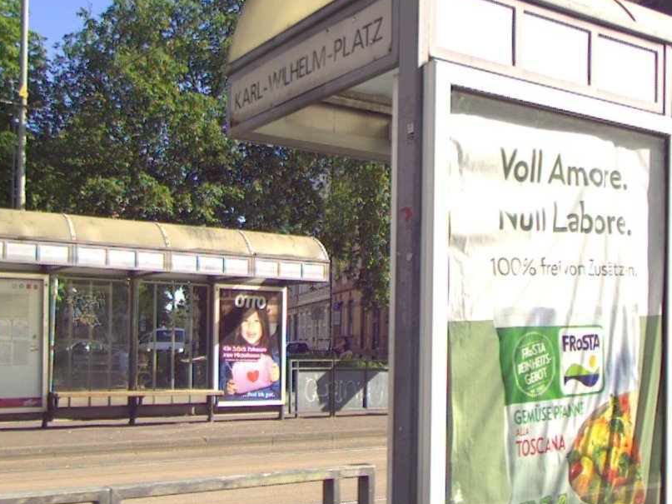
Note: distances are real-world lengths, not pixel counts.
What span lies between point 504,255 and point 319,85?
915mm

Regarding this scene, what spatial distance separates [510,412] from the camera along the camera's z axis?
286cm

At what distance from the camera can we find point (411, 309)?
8.72 ft

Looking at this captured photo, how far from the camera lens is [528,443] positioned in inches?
113

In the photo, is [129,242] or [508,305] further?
[129,242]

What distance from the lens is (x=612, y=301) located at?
126 inches

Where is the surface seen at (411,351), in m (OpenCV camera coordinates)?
(0.24, 0.31, 2.63)

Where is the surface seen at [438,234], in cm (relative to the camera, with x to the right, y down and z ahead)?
(33, -5, 272)

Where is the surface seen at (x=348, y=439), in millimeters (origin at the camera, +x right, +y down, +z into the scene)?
(171, 2563, 11530)

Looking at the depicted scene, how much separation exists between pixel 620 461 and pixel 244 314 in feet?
33.8

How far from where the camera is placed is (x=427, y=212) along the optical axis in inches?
105

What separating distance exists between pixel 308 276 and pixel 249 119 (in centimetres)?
890

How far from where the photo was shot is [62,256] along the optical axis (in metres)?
10.3

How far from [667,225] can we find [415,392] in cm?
138

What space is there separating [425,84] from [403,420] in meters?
1.03

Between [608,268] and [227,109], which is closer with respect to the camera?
[608,268]

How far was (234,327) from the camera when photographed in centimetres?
1296

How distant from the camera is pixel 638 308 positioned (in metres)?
3.29

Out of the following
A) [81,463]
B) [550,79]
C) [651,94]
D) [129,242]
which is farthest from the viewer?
[129,242]

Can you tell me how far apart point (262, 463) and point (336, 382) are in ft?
16.6

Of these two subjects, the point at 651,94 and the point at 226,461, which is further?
the point at 226,461

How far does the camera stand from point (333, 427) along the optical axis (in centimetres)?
1182

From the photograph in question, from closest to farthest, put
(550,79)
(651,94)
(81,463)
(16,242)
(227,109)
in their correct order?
(550,79) < (651,94) < (227,109) < (81,463) < (16,242)
